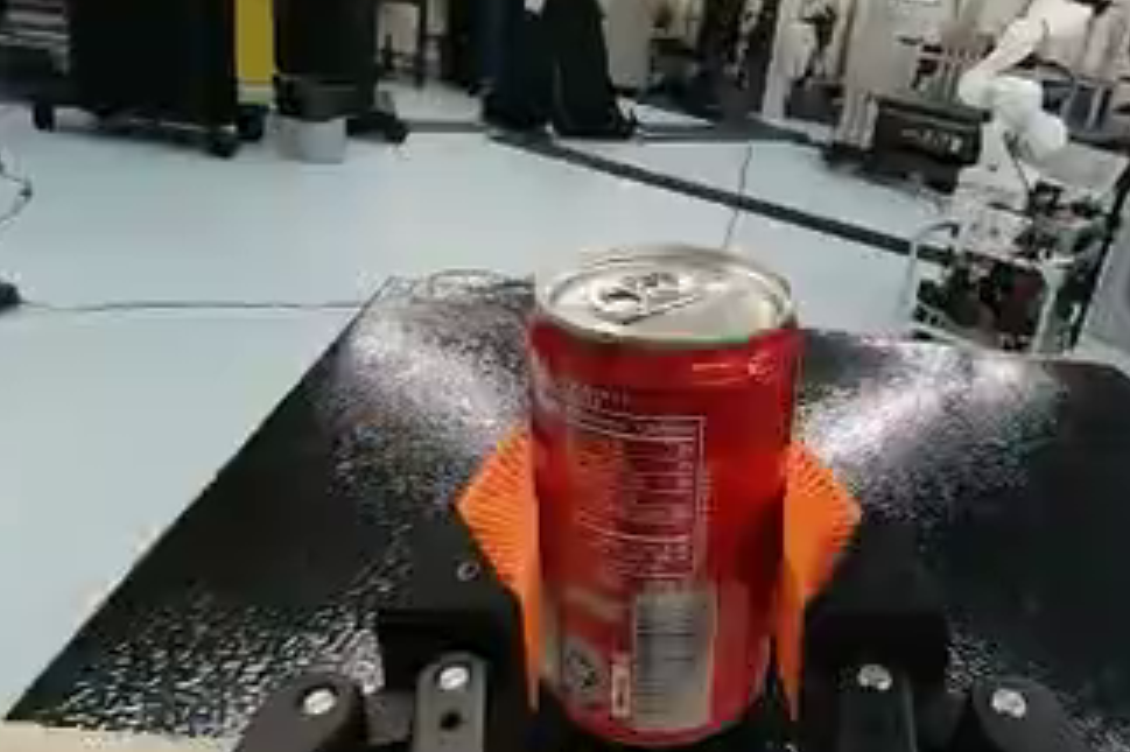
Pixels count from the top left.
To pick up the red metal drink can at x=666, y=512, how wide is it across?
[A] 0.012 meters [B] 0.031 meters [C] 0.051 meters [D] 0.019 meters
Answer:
C
